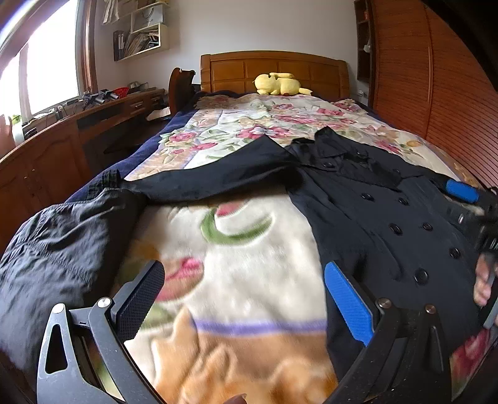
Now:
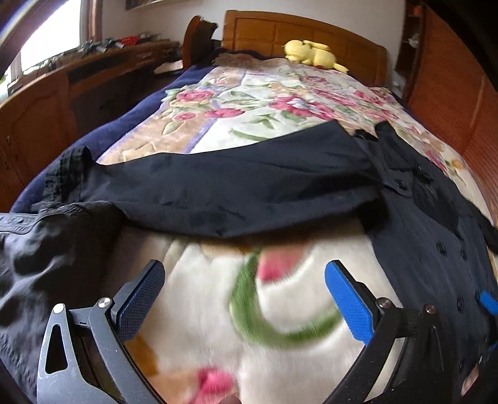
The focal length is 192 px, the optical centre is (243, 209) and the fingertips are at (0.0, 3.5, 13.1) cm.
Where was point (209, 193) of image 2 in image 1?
[192, 184]
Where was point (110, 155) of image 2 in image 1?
[131, 177]
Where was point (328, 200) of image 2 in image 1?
[255, 177]
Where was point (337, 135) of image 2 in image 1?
[266, 144]
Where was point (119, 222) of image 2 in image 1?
[144, 202]
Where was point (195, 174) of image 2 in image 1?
[184, 177]
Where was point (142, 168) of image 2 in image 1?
[154, 179]
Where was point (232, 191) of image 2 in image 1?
[203, 181]
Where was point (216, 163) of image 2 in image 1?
[195, 171]
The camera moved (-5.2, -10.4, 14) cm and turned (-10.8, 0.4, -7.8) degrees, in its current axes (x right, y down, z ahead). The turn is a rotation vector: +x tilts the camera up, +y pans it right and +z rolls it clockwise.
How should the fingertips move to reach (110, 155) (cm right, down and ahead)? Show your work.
Same point in image 1: (131, 177)
Lens distortion: large, but it mostly cancels out here
Corrected for the turn = (131, 177) rotated by (10.8, -0.4, 7.8) degrees = (131, 122)
Parallax in y = 122 - 155 = -33 px
Pixels from centre = 122 - 209 = -87 px
Depth = (focal length * move down - pixels from centre * move ahead) / parallax = (192 * (-10.4) - (-87) * 14) / (-33) = (-1996.8 - (-1218)) / (-33) = -778.8 / (-33) = 23.6 cm
Right of the camera ≈ -20.6 cm
Down from the camera ≈ -8.4 cm
Offset = (right, down, depth) - fingertips = (-20.6, -8.4, 23.6) - (0.0, 3.5, 13.1) = (-20.6, -11.9, 10.5) cm
Between the fingers? no
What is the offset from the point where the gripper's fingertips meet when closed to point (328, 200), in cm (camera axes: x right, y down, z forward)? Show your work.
Same point in image 1: (255, 177)
Lens distortion: too large to triangulate
Depth ≈ 17.0 cm
Right of the camera ≈ 8.0 cm
Down from the camera ≈ -0.8 cm
Offset = (right, down, depth) - fingertips = (8.0, -0.8, 17.0) - (0.0, 3.5, 13.1) = (8.0, -4.3, 3.9) cm
Between the fingers? no
